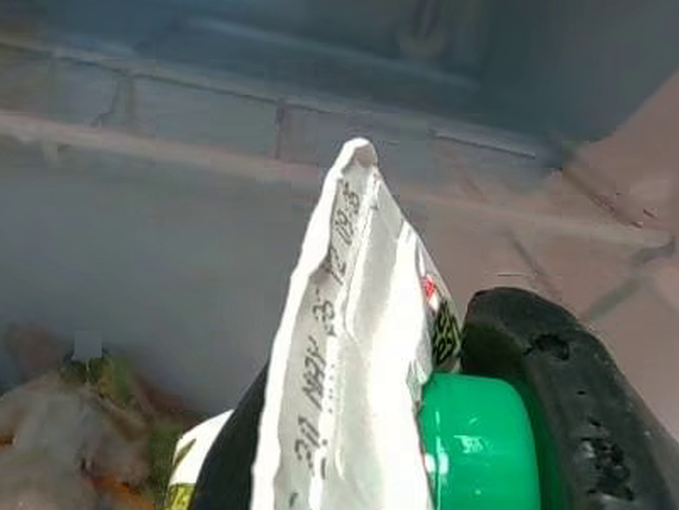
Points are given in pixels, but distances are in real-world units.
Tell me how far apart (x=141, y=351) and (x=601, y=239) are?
20.6cm

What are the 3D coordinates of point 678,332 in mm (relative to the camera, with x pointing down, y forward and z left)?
(24, 203, -103)

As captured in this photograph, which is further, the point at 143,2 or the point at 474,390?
the point at 143,2

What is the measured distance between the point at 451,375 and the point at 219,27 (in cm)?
35.7

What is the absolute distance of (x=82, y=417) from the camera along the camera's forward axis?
25.9cm

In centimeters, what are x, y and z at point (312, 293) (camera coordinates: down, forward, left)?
(0.4, 7.0, 0.3)

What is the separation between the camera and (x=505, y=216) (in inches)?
8.37

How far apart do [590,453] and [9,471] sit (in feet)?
0.74

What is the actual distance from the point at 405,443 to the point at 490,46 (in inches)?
14.45

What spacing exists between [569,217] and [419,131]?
0.08 meters

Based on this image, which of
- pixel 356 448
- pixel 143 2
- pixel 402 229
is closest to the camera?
pixel 356 448

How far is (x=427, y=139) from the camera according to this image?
0.894 feet

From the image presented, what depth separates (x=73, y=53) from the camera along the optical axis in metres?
0.28

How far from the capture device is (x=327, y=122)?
0.26m

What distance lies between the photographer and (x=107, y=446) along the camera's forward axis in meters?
0.26

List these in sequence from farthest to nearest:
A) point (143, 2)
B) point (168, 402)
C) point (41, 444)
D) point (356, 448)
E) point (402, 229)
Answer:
point (143, 2)
point (168, 402)
point (41, 444)
point (402, 229)
point (356, 448)

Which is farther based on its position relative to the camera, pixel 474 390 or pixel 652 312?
pixel 652 312

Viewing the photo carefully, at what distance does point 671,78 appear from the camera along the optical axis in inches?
8.70

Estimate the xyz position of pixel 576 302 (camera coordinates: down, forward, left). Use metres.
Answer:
(0.018, 0.261, -0.092)

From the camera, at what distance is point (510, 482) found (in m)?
0.07

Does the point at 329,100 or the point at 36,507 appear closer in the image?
the point at 36,507

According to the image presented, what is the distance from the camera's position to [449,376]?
76 millimetres
